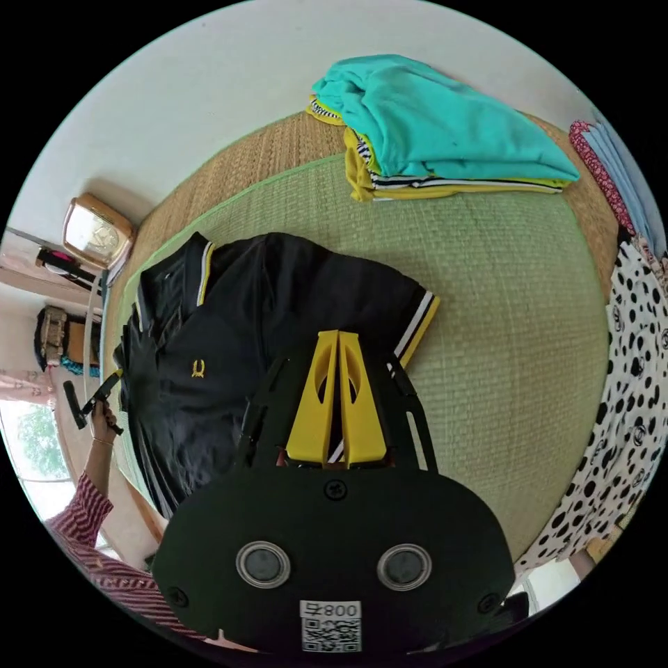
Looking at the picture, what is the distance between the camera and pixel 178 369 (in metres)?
0.237

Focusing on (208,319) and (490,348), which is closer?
(490,348)

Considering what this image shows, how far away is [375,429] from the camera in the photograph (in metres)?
0.067

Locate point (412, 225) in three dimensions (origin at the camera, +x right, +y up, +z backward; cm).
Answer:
(7.8, 11.8, -17.2)

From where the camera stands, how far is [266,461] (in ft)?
0.181

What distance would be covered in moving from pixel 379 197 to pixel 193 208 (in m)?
0.388

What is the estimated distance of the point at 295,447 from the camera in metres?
0.061

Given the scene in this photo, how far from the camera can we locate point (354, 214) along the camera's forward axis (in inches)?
7.52

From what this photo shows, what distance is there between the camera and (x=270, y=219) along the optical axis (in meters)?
0.222

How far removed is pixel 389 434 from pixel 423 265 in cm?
15.9

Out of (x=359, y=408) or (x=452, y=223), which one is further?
(x=452, y=223)

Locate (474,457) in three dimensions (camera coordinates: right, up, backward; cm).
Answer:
(13.1, -11.1, -13.6)

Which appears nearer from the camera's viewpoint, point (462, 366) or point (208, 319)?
point (462, 366)

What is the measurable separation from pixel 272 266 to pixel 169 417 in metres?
0.309

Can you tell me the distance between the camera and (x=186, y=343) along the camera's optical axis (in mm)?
234

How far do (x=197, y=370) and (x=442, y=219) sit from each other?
349 millimetres

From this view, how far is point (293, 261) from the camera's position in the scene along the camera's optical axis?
18.9 cm

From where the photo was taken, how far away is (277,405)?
0.074 metres

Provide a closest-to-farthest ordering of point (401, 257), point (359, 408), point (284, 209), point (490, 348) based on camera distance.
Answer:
point (359, 408), point (490, 348), point (401, 257), point (284, 209)

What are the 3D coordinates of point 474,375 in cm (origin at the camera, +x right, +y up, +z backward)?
(12.3, -3.2, -14.6)

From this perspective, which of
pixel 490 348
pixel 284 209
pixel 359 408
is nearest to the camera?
pixel 359 408

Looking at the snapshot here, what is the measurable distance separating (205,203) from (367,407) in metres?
0.449

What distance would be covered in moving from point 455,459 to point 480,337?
0.380 feet
